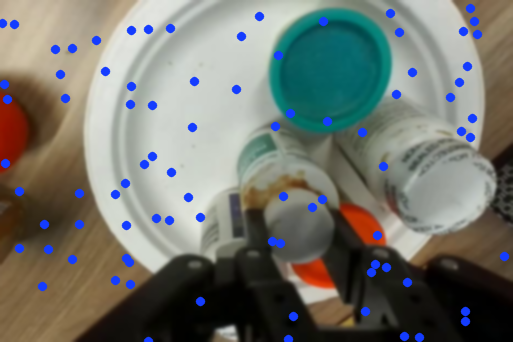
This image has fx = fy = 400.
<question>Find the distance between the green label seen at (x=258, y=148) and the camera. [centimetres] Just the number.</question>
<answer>19.8</answer>
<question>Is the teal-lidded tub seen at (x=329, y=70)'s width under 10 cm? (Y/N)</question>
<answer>Y</answer>
